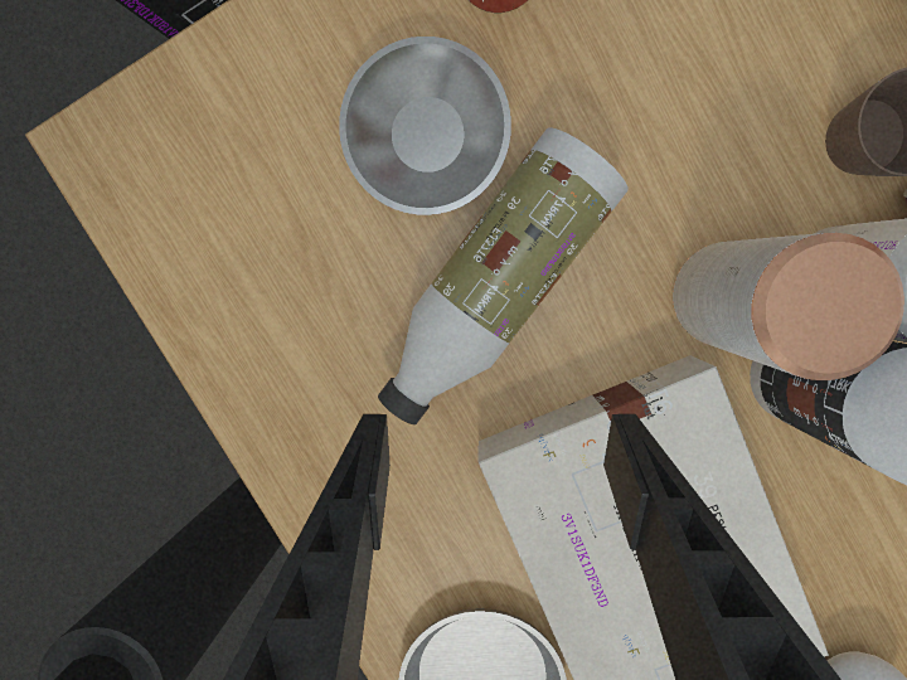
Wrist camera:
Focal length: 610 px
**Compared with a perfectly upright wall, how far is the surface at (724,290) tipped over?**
~0°

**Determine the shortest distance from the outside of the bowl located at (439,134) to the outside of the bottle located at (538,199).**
~0.3 inches

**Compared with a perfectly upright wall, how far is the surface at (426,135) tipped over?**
~90°

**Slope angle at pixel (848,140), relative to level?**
~82°

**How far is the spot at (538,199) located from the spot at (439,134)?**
~3.6 inches

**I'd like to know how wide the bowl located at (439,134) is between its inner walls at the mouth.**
~3.7 inches

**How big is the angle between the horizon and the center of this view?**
~82°

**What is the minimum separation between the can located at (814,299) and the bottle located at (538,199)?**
~2.3 inches

